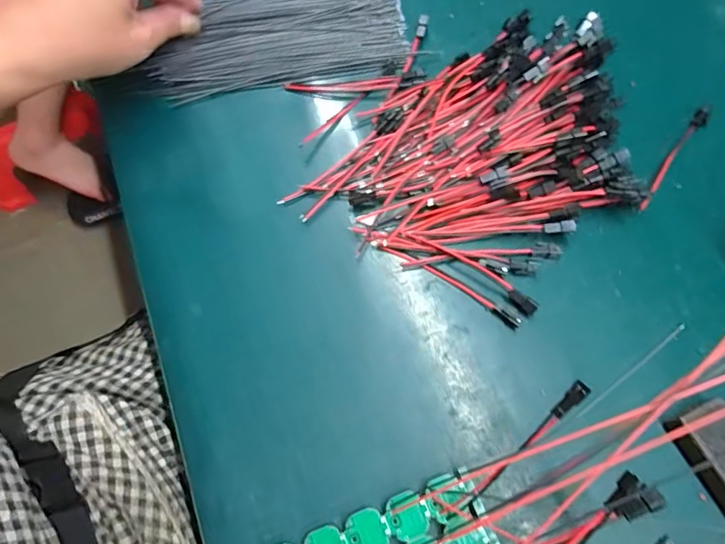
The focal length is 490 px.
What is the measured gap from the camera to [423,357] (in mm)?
291

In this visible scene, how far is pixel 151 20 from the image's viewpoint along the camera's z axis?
0.323 metres

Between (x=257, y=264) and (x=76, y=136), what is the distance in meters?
0.947

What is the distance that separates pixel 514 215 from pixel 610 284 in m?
0.073

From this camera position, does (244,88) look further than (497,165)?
Yes

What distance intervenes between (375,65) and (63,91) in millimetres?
830

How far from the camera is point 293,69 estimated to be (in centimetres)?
36.7

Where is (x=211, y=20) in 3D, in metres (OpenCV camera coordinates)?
(-0.114, -0.190, 0.374)

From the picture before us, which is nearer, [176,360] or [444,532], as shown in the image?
[444,532]

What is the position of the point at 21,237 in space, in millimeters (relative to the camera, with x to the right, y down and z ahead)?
(-795, -81, 1147)

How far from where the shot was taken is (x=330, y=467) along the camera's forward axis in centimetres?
27.0

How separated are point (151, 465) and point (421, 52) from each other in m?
0.355

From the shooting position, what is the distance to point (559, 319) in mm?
298

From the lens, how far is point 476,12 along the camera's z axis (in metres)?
0.390

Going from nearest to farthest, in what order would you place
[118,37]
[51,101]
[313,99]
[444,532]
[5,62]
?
[444,532]
[5,62]
[118,37]
[313,99]
[51,101]

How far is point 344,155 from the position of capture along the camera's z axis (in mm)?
339

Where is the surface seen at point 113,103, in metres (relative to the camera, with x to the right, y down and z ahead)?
(-0.176, -0.119, 0.349)

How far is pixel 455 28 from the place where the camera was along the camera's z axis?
15.04 inches

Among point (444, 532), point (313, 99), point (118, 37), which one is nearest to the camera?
point (444, 532)

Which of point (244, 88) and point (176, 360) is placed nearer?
point (176, 360)

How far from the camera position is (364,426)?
278 millimetres

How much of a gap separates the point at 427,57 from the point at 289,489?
1.024 ft
